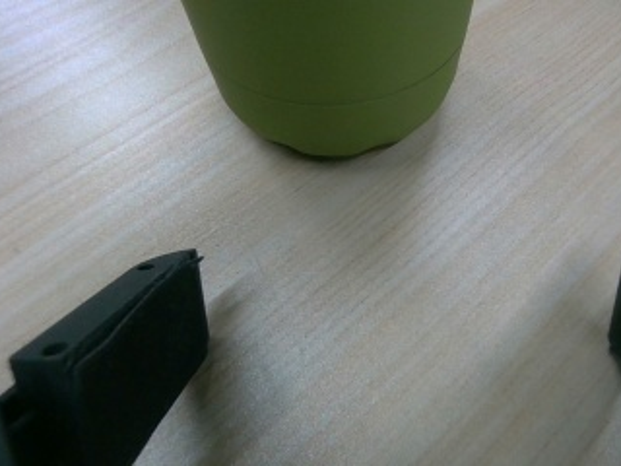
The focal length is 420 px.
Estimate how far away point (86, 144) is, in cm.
12.2
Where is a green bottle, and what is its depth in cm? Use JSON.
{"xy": [332, 68], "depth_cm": 8.8}
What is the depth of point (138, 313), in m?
0.064
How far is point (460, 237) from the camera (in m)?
0.109
